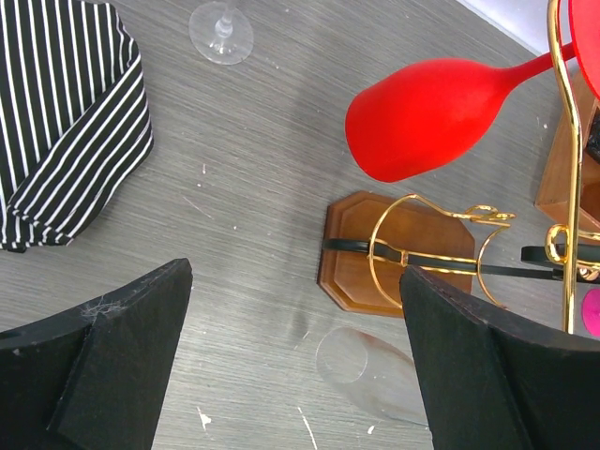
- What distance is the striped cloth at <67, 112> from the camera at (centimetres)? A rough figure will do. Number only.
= 31
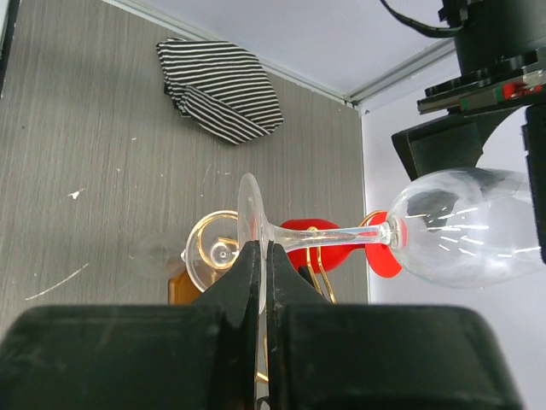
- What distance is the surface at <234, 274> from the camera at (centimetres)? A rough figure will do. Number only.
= 10
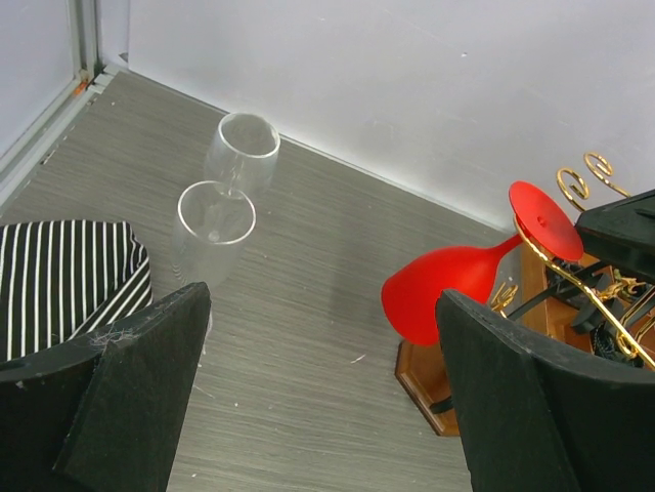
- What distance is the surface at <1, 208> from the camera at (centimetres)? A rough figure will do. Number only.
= 42
